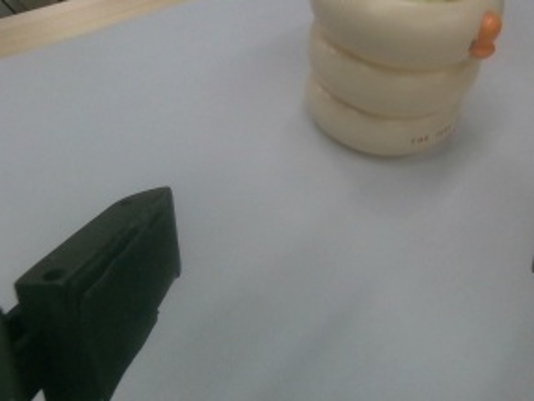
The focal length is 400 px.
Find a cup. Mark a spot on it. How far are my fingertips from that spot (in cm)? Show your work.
Where the fingertips would meet: at (351, 205), depth ≈ 11.4 cm
Cup: at (397, 49), depth ≈ 19.1 cm
Ahead = object depth - fingertip depth = 19.1 - 11.4 = 7.7 cm
Right of the fingertips ≈ 2.9 cm
Down from the fingertips ≈ -6.9 cm
Distance = √(ahead² + right² + down²) = √(7.7² + 2.9² + (-6.9)²) = 10.7 cm
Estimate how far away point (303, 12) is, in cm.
36.0
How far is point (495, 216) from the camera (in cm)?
23.2
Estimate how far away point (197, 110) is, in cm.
27.0
